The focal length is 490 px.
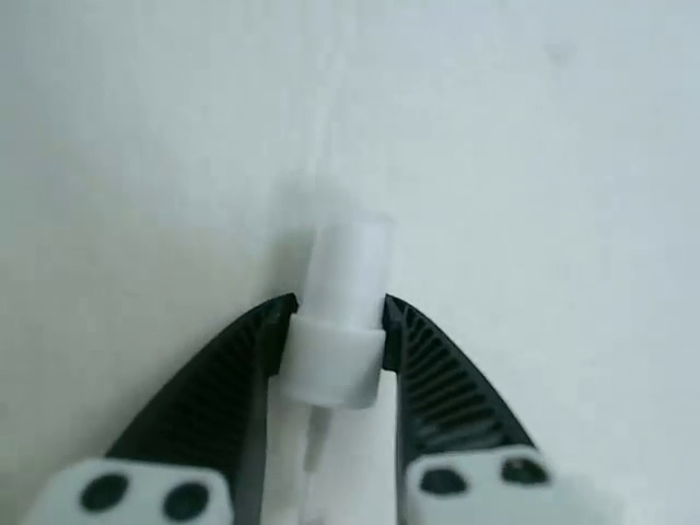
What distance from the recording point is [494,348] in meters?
0.166

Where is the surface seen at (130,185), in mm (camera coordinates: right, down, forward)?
(-64, -22, 140)

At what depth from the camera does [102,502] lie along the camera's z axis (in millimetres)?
74

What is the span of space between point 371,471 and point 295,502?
2.4cm

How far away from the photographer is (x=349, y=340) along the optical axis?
121 millimetres

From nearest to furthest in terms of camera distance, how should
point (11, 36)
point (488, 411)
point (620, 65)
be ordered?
point (488, 411) < point (11, 36) < point (620, 65)

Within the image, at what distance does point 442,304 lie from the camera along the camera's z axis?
16.2 cm

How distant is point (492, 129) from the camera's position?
0.172 m

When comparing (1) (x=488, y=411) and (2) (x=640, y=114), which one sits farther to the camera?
(2) (x=640, y=114)

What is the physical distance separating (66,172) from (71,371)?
0.179 feet

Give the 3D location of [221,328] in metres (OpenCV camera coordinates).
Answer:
(-0.039, 0.019, 0.142)

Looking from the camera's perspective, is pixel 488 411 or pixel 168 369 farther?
pixel 168 369

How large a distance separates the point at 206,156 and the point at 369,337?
2.87 inches

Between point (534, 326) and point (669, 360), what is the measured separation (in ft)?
0.191

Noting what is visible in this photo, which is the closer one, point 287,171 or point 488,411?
point 488,411

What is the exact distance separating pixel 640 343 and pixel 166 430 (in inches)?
6.48

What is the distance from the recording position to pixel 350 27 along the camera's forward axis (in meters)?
0.161

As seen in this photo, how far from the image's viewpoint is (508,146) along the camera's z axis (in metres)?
0.173

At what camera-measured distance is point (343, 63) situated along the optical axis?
15.9 cm

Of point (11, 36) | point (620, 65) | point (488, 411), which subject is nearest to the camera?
point (488, 411)

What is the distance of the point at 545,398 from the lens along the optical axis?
169 mm

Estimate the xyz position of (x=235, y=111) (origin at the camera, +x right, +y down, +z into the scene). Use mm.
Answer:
(-37, -46, 150)

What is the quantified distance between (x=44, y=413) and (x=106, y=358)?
2.1cm
